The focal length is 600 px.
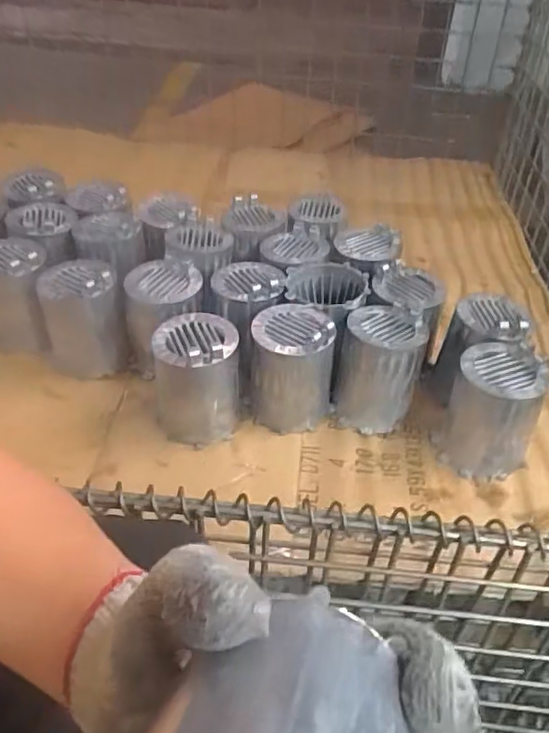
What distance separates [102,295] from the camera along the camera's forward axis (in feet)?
2.208

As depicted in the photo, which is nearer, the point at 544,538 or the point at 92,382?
the point at 544,538

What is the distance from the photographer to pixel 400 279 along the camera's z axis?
71.6 centimetres

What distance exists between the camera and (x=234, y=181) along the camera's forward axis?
1.273m

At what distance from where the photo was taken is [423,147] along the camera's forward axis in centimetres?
135.0

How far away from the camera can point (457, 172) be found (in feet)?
3.869

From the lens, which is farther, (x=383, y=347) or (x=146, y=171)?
(x=146, y=171)

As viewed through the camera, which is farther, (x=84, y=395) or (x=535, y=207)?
(x=535, y=207)

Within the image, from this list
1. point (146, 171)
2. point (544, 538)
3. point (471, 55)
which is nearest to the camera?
point (544, 538)

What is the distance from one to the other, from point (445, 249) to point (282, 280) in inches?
18.34

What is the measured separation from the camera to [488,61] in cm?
117.5

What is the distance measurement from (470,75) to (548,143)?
35.9 centimetres

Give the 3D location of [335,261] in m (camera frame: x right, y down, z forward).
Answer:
(0.073, -0.125, 0.715)

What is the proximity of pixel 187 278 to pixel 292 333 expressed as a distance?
0.495 feet

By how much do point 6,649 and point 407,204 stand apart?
1.031 meters

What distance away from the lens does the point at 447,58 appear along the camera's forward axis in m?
1.221

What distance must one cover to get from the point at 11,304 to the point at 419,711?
65.6 cm

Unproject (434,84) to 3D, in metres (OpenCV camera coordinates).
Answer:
(0.334, -0.588, 1.249)

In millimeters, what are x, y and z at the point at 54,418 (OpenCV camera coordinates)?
(-245, 58, 679)

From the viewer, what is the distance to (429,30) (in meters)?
1.145

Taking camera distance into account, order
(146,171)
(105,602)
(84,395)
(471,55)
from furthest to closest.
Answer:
(146,171), (471,55), (84,395), (105,602)

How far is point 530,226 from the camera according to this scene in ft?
3.298

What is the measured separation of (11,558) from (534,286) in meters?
0.807
